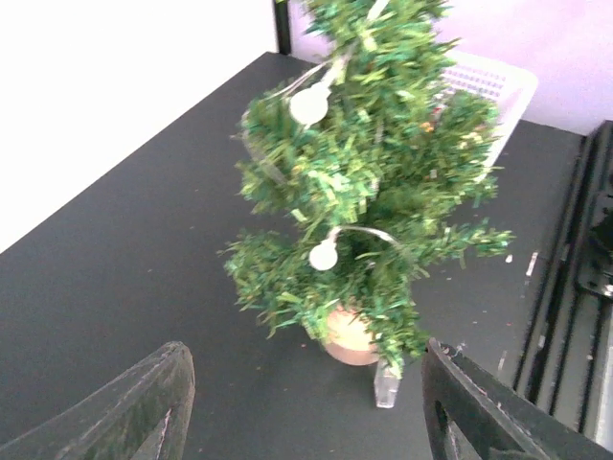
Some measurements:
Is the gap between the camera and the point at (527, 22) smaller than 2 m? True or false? true
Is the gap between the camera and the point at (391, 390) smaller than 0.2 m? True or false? false
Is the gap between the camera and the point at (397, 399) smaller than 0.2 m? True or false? false
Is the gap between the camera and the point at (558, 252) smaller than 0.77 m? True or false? true
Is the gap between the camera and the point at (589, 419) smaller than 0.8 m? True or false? true
